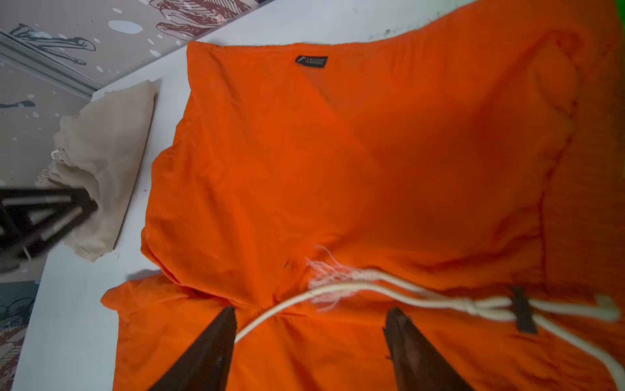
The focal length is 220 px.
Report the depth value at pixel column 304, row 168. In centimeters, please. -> 23 cm
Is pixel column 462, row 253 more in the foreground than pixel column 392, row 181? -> yes
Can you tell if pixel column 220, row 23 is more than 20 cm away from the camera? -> yes
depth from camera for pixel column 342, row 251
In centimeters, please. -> 19 cm
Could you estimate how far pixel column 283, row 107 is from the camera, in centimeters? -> 27 cm
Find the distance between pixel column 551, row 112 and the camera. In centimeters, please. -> 14 cm
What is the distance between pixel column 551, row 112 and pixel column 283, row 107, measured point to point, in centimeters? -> 23 cm
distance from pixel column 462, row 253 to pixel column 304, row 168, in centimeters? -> 15 cm
